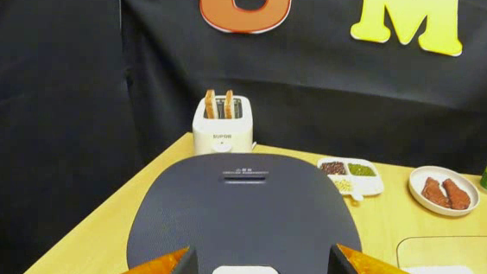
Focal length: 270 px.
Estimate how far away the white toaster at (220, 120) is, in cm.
54.0
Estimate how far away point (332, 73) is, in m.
0.742
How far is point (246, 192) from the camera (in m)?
0.258
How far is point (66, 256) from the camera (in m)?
0.304
